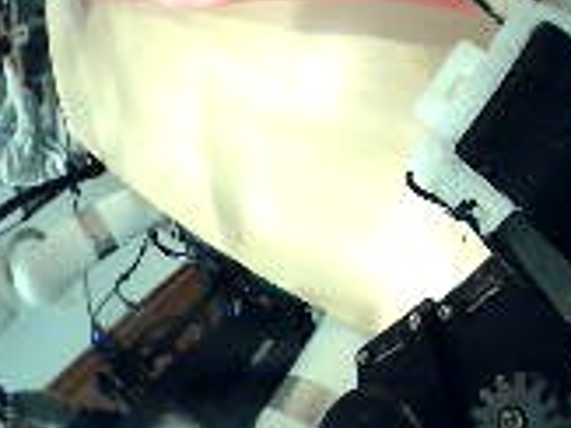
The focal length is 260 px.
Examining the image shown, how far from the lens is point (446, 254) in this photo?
17.1 cm

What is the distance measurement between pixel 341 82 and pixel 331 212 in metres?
0.104

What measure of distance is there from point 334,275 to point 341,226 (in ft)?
0.217

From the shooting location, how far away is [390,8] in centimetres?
10.5

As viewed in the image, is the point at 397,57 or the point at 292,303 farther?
the point at 292,303

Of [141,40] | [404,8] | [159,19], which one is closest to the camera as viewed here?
[404,8]

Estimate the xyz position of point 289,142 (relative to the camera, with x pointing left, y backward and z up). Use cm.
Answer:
(-0.2, -19.8, 5.4)

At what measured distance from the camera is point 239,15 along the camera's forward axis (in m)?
0.159

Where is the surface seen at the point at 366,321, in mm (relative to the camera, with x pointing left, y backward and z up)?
(-83, -273, -119)

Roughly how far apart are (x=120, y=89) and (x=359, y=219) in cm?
36.2

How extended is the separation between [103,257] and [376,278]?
46.7 centimetres

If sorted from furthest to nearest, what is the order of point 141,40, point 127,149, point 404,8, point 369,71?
point 127,149
point 141,40
point 369,71
point 404,8

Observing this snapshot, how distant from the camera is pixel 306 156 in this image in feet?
0.641

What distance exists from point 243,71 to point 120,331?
178.6 centimetres

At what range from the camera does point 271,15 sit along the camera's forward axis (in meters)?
0.146

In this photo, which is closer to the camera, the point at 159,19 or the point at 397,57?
the point at 397,57

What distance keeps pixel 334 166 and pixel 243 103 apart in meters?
0.091

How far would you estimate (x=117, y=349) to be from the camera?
1.130 feet

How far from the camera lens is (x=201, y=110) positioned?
238mm

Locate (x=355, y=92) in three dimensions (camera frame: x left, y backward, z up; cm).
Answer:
(-4.1, -14.5, 7.3)

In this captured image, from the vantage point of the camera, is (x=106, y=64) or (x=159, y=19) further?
(x=106, y=64)

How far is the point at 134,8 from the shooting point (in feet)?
0.728

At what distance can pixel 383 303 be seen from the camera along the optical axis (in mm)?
240
